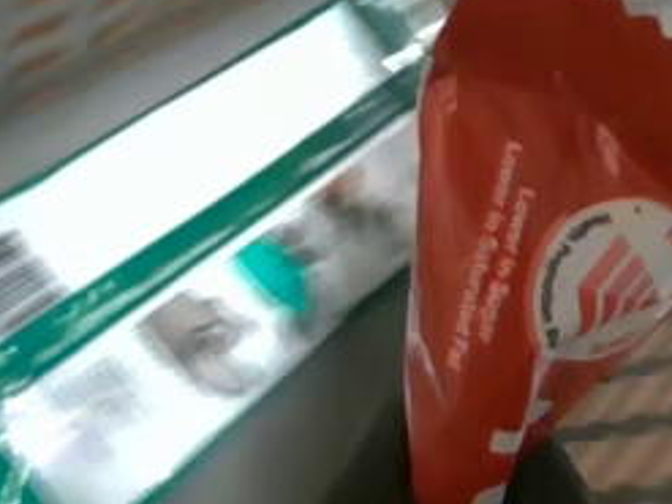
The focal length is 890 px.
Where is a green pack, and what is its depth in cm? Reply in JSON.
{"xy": [82, 328], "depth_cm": 36.4}
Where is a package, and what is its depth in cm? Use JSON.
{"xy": [608, 170], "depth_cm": 7.2}
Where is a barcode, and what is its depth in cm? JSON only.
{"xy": [9, 287], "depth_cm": 35.8}
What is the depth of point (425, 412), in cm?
7.3
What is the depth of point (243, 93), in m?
0.44
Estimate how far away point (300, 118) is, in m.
0.45
